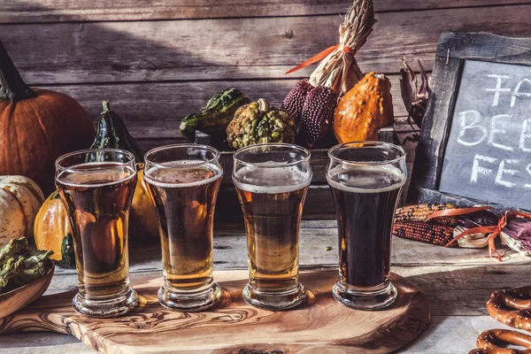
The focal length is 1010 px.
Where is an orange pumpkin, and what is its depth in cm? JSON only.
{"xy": [364, 110], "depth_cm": 97.1}
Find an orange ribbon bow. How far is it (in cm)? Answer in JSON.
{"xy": [321, 57], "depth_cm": 105.2}
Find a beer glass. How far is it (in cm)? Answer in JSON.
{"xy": [100, 227], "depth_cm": 79.3}
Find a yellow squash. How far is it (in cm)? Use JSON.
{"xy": [55, 231], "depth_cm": 90.8}
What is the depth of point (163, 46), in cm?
110.8
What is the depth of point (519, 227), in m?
0.906
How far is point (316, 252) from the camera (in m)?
0.926
